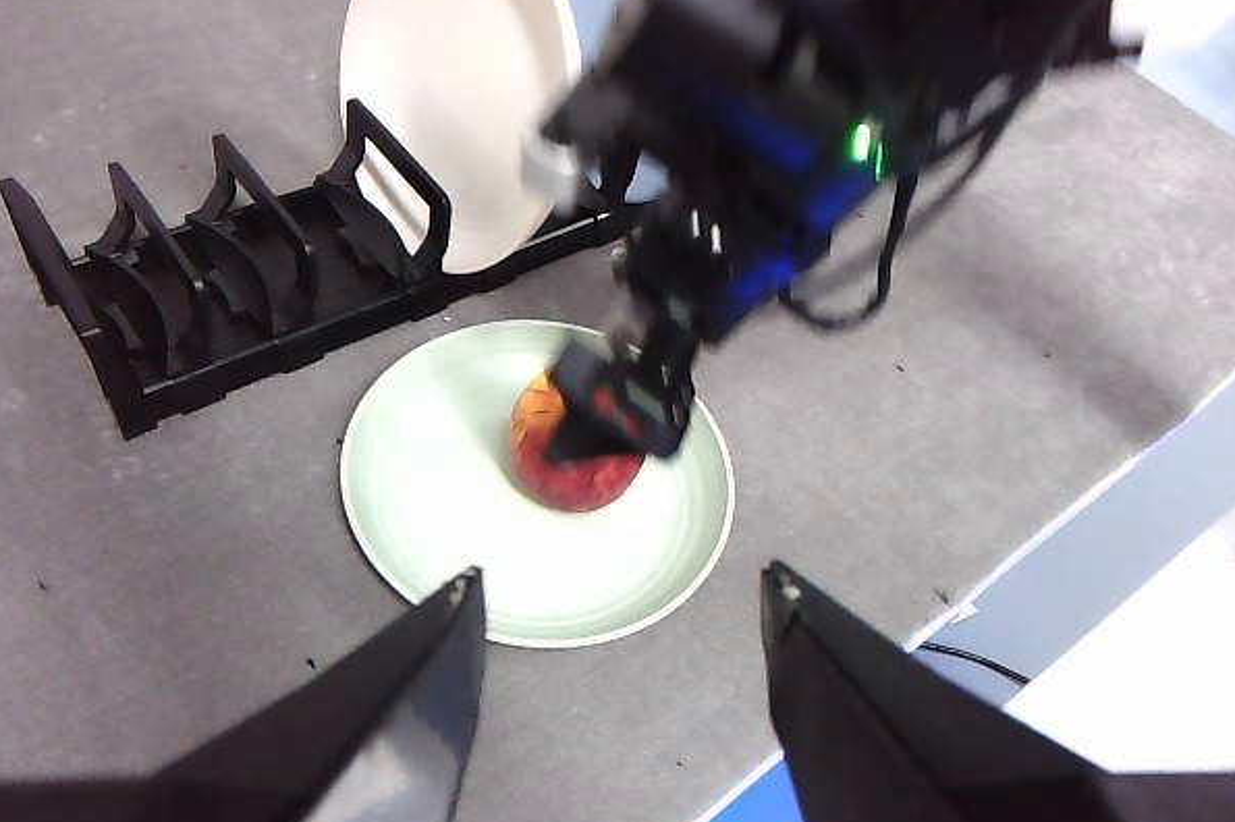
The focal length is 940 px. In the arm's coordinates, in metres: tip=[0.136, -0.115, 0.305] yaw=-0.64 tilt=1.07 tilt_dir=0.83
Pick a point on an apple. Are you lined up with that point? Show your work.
Apple: at (575, 486)
Where the gripper would land if it went straight down: below the image
Error right in the image ≈ 0.021 m
Error up in the image ≈ 0.208 m
Image right, in the arm's axes = (cos(yaw), sin(yaw)) = (cos(-0.64), sin(-0.64)) = (0.802, -0.597)
Image up, in the arm's axes = (-sin(yaw), cos(yaw)) = (0.597, 0.802)
Move = error right × image right + error up × image up = 0.021 × (0.802, -0.597) + 0.208 × (0.597, 0.802) = (0.141, 0.154) m
New position = tip + move = (0.136, -0.115) + (0.141, 0.154) = (0.277, 0.039) m
Length of the move = √(0.141² + 0.154²) = 0.209 m
Lined up (within 0.02 m)? 0.209 ≥ 0.02, so no
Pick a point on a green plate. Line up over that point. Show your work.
Green plate: at (575, 580)
Where the gripper would land if it went straight down: below the image
Error right in the image ≈ 0.026 m
Error up in the image ≈ 0.176 m
Image right, in the arm's axes = (cos(yaw), sin(yaw)) = (cos(-0.64), sin(-0.64)) = (0.802, -0.597)
Image up, in the arm's axes = (-sin(yaw), cos(yaw)) = (0.597, 0.802)
Move = error right × image right + error up × image up = 0.026 × (0.802, -0.597) + 0.176 × (0.597, 0.802) = (0.126, 0.126) m
New position = tip + move = (0.136, -0.115) + (0.126, 0.126) = (0.262, 0.011) m
Length of the move = √(0.126² + 0.126²) = 0.178 m
Lined up to begin with (within 0.02 m)? 0.178 ≥ 0.02, so no
